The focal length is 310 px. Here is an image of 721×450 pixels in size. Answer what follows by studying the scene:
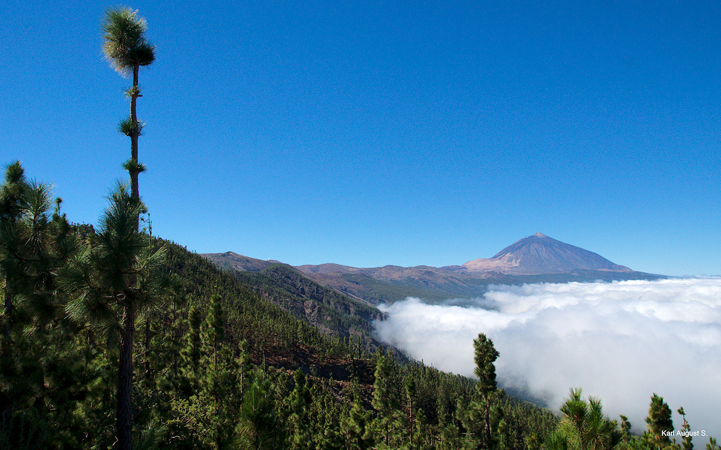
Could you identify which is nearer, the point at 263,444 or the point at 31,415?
the point at 31,415

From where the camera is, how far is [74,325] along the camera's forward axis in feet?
30.1

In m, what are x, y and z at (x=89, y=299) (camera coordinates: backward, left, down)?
(-6.49, 5.63, 1.55)

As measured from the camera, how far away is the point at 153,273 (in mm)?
6906

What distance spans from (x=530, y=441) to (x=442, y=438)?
27.3 ft

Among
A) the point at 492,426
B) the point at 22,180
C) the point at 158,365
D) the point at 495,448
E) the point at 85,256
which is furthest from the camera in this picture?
the point at 492,426

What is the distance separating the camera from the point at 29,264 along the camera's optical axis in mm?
9055

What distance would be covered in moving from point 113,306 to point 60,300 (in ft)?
10.0

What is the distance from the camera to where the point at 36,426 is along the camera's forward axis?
271 inches

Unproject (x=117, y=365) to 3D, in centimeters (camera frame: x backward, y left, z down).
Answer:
(-1153, 898, 518)

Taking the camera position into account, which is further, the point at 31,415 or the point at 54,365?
the point at 54,365

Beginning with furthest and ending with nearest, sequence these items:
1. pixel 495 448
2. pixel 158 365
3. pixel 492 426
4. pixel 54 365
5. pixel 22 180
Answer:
pixel 492 426
pixel 495 448
pixel 158 365
pixel 22 180
pixel 54 365

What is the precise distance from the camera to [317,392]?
71.1 meters

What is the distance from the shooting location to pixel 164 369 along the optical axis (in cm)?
2314

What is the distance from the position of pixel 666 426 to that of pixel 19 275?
41.2 metres

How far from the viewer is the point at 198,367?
99.1ft

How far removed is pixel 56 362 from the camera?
330 inches

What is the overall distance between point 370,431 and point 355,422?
168 centimetres

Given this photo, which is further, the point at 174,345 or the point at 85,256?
the point at 174,345

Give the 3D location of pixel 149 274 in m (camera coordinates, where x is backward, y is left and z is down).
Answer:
(-6.89, 4.67, 1.10)

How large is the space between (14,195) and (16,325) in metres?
4.19

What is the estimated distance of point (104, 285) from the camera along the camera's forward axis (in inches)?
254

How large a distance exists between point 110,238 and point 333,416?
57396 mm
